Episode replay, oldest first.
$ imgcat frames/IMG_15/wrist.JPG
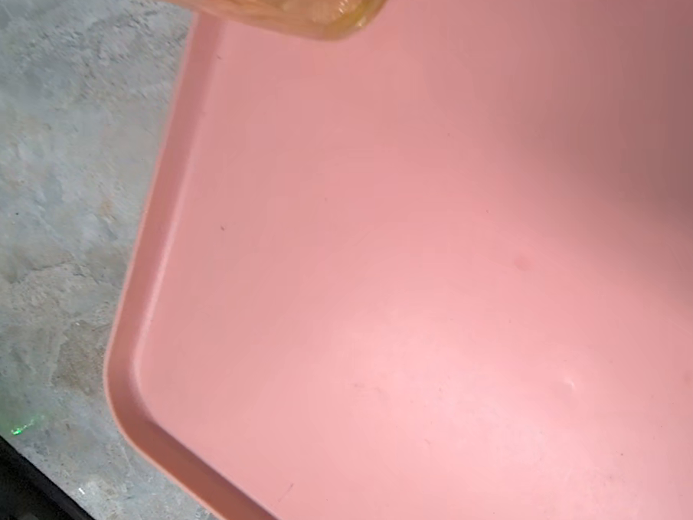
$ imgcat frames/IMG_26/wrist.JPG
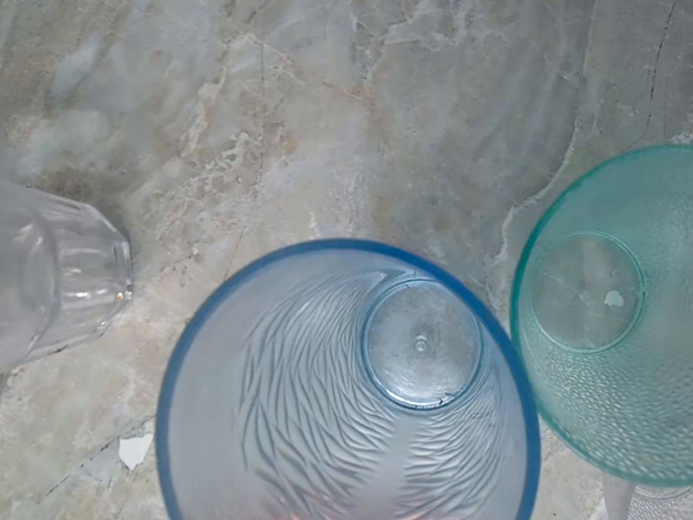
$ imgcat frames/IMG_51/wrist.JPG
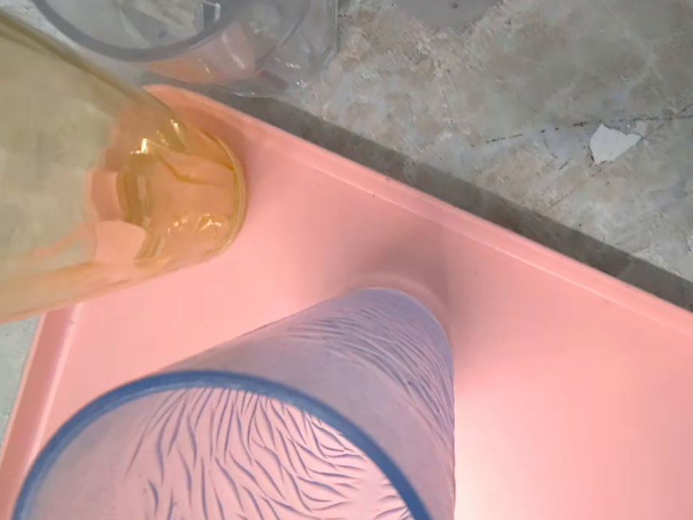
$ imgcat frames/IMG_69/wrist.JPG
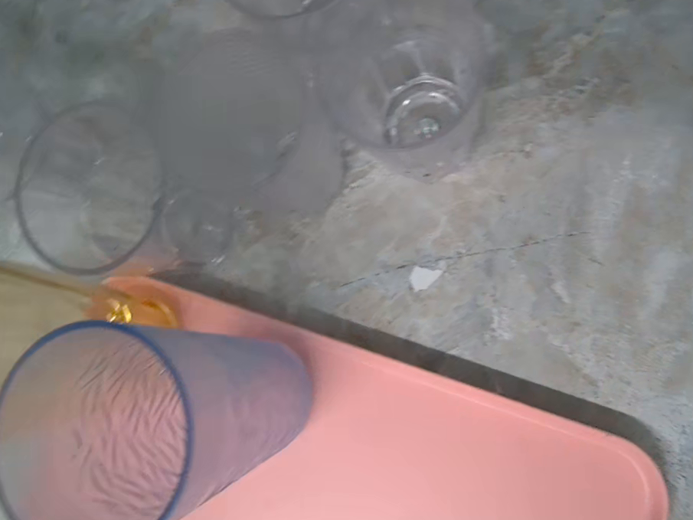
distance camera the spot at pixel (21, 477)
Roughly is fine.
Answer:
Approximately 214 mm
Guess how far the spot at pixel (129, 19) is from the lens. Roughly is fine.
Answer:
Approximately 402 mm
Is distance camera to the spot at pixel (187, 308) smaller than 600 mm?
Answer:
Yep
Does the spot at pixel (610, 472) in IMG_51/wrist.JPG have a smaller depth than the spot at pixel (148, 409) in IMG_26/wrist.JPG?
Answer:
Yep
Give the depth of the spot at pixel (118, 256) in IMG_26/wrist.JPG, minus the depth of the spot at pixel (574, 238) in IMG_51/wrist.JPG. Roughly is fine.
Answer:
57 mm
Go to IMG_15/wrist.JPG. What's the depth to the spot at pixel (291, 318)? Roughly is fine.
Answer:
Approximately 228 mm
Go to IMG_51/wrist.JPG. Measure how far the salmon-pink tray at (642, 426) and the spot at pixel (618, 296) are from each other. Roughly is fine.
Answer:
Approximately 57 mm
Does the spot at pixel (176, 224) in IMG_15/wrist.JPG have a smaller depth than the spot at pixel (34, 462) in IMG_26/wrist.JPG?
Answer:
Yep
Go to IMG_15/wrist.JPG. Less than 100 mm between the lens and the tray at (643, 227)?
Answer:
Nope
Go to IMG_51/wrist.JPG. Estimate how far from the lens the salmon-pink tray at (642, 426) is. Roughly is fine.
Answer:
Approximately 210 mm
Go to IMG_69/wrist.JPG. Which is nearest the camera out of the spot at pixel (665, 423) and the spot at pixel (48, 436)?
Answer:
The spot at pixel (48, 436)
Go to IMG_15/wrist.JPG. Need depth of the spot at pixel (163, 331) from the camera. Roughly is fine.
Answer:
Approximately 262 mm
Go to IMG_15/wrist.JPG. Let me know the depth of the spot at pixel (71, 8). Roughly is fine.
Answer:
Approximately 266 mm
